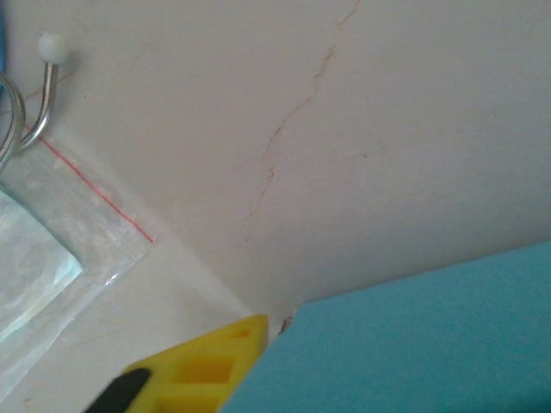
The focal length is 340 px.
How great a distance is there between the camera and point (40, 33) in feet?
0.54

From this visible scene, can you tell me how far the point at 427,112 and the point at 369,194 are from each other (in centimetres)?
4.8

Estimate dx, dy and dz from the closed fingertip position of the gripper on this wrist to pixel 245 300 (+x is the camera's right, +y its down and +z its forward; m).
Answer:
(-0.015, 0.006, 0.054)

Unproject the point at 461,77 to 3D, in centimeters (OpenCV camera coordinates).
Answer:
(8.7, -6.0, 15.7)

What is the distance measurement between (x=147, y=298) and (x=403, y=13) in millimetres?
179

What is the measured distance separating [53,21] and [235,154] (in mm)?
113

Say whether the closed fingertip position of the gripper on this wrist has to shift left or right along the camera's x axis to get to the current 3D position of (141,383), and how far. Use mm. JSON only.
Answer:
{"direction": "left", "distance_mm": 25}

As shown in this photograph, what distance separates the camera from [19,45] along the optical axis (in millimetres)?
163

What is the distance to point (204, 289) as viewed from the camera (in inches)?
5.84

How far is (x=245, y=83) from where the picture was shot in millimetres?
159

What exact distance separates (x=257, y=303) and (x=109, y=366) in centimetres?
7.0

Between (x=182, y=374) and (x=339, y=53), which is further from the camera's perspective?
(x=339, y=53)

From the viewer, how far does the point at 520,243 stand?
148 mm

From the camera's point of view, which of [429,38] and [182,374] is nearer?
[182,374]

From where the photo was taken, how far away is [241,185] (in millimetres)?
153

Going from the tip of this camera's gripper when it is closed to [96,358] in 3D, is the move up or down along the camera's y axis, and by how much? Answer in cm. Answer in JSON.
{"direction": "down", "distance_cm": 3.1}

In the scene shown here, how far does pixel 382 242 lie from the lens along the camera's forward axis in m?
0.15

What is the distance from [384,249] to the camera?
14.9 centimetres

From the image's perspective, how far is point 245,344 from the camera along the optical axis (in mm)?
74

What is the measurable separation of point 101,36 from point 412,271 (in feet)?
0.60

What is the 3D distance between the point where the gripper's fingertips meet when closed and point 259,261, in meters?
0.06

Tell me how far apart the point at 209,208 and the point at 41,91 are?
98 mm

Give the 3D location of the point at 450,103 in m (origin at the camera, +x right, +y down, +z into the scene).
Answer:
(0.081, -0.048, 0.156)

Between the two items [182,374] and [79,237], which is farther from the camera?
[79,237]

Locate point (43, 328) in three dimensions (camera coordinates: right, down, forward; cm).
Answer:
(-10.2, 5.4, 14.7)
